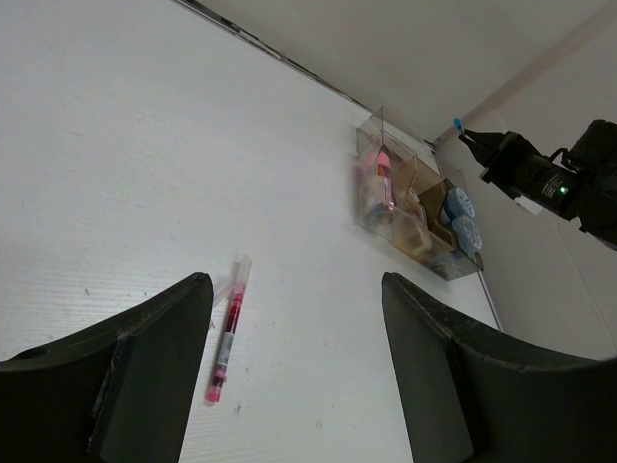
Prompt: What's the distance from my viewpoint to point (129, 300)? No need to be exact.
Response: Point (129, 300) sits about 0.30 meters away.

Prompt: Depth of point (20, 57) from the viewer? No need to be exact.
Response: Roughly 0.34 meters from the viewpoint.

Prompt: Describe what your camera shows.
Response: Your two dark gripper fingers are over a white table with a pinkish-red pen lying on it, while a clear organizer holding several items and part of a black robot arm are further back on the right.

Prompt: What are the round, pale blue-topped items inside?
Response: They are in the clear organizer box.

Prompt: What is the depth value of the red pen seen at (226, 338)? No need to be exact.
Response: Maybe 0.34 meters.

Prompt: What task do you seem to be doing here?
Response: Probably picking up a pen to tidy it away.

